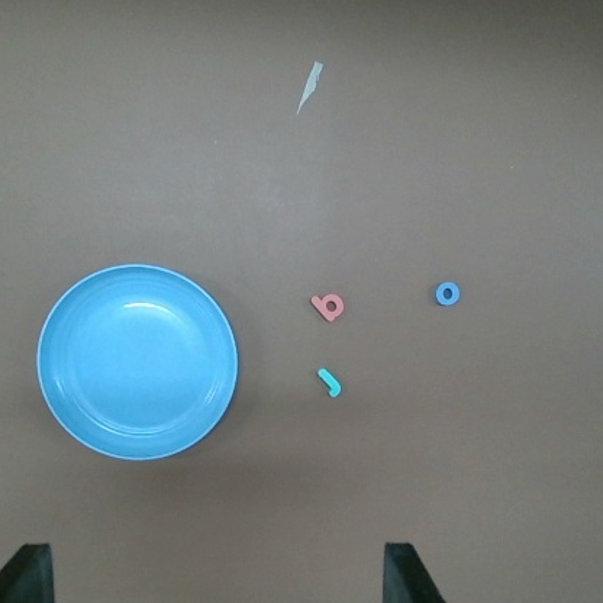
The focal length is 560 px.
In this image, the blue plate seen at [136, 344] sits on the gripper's left.
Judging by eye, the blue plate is 58.0 cm from the camera.
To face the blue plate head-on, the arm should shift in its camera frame up.
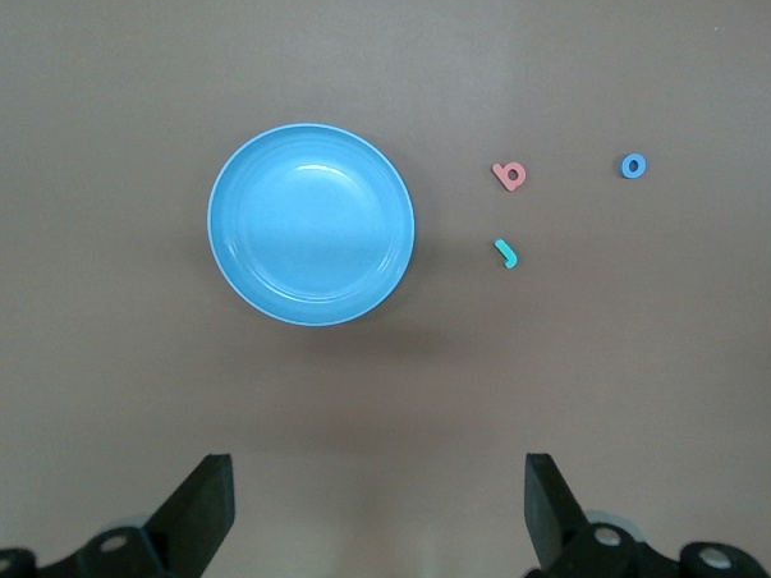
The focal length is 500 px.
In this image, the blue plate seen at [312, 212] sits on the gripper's left.
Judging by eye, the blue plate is 49.5 cm from the camera.
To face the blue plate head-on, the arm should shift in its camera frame up.
